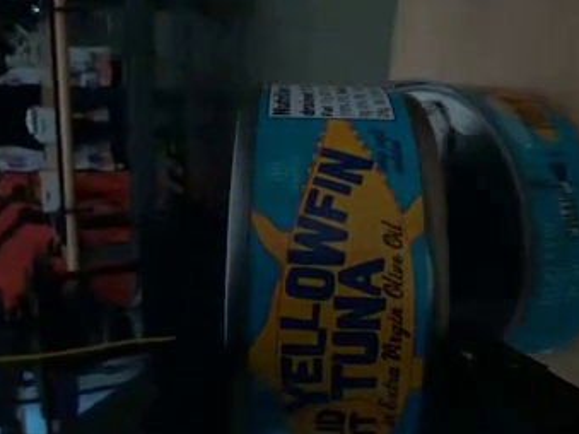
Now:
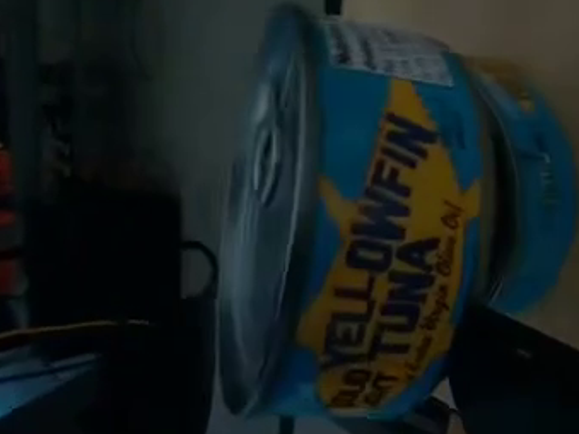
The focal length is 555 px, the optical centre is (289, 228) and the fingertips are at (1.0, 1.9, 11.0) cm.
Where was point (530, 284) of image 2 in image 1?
[557, 318]
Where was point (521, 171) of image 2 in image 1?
[531, 200]
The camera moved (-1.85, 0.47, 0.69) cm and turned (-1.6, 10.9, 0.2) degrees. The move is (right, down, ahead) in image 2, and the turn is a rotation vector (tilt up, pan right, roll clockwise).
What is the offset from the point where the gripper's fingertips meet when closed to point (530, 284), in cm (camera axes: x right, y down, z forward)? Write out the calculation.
Same point in image 1: (557, 318)
Lens distortion: small
Without the rotation = (557, 318) rotated by (1.6, -10.9, -0.2) degrees = (436, 296)
Shift in x = 436 - 530 = -94 px
Pixels from centre = 436 - 289 = 147 px
Depth = (focal length × move right - pixels from centre × move ahead) / shift = (555 × (-1.85) - 147 × 0.69) / (-94) = (-1026.75 - 101.43) / (-94) = -1128.18 / (-94) = 12.0 cm
Right of the camera = (x - centre x) × depth / focal length = (530 - 289) × 12.0 / 555 = 5.2 cm
Down from the camera = (y - centre y) × depth / focal length = (284 - 228) × 12.0 / 555 = 1.2 cm
Offset = (right, down, depth) - fingertips = (5.2, 1.2, 12.0) - (1.0, 1.9, 11.0) = (4.2, -0.7, 1.0) cm
Is that point where the fingertips would close? maybe
